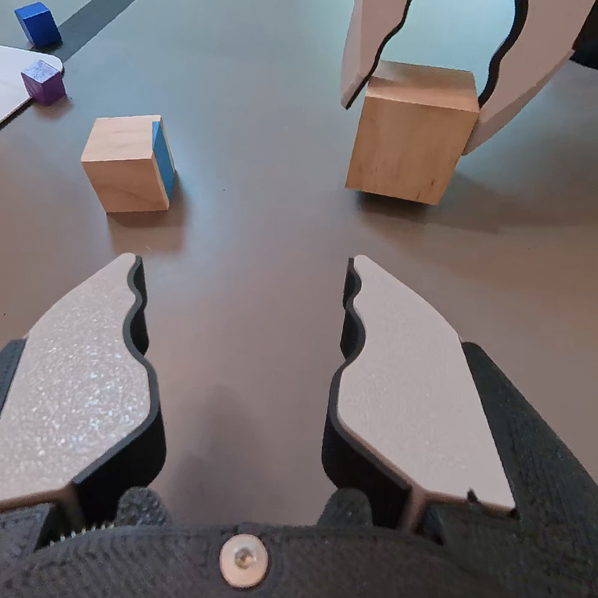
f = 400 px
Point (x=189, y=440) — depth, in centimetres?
Around 17 centimetres.
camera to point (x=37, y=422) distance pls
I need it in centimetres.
It's about 7 centimetres away.
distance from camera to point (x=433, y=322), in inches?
Looks like 4 inches.
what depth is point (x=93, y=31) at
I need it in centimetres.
Point (x=93, y=31) sits about 35 centimetres away.
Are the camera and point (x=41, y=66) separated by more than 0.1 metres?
yep
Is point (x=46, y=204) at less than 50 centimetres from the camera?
yep
